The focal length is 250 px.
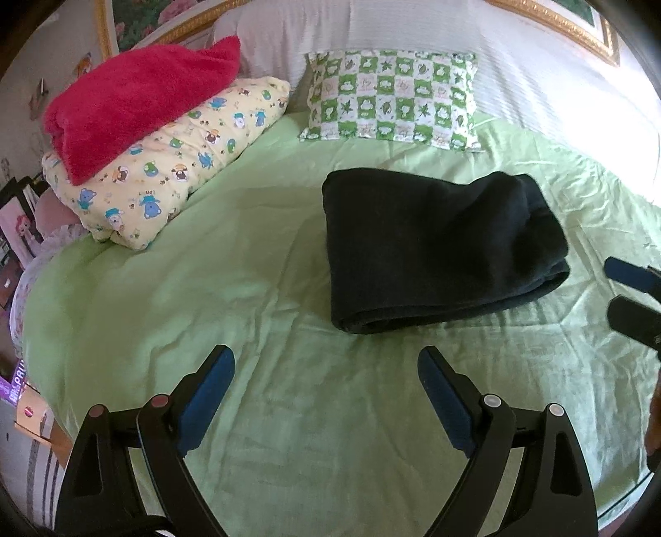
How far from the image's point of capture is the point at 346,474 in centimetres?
12.8

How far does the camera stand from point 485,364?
0.169 metres

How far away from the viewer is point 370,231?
7.42 inches

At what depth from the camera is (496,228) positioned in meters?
0.181

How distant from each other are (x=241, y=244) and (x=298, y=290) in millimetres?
98

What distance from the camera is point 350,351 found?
0.625ft

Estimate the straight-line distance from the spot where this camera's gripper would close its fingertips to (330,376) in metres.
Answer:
0.061

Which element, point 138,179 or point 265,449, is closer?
point 265,449

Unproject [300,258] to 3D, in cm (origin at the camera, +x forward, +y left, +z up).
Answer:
(25.8, 2.5, 1.9)

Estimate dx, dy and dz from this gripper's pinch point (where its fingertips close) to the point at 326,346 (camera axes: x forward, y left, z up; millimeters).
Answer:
(64, -1, -19)

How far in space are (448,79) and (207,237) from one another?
0.506 m

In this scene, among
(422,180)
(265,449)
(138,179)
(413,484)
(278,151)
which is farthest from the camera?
(278,151)

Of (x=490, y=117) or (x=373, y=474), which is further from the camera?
(x=490, y=117)

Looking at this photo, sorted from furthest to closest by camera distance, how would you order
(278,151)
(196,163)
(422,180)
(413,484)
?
(278,151) → (196,163) → (422,180) → (413,484)

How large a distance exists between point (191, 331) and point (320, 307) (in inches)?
4.83

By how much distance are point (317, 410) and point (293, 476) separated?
2.03 inches

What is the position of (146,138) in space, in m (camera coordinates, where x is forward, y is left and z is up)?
(0.283, 0.283, 0.220)

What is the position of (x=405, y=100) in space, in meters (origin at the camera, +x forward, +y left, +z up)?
(0.364, -0.146, 0.322)

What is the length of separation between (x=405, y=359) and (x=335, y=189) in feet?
0.514

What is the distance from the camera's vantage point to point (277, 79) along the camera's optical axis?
438 millimetres

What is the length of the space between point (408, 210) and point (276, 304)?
14.1 centimetres

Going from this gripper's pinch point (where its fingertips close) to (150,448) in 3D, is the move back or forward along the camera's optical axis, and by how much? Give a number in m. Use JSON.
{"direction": "back", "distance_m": 0.086}

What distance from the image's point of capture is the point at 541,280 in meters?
0.178

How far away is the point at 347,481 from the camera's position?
125mm

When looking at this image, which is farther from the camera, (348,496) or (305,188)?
(305,188)

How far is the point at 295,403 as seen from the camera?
0.542ft

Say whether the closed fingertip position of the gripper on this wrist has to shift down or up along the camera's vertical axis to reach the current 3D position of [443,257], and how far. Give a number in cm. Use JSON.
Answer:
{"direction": "up", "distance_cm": 5.0}
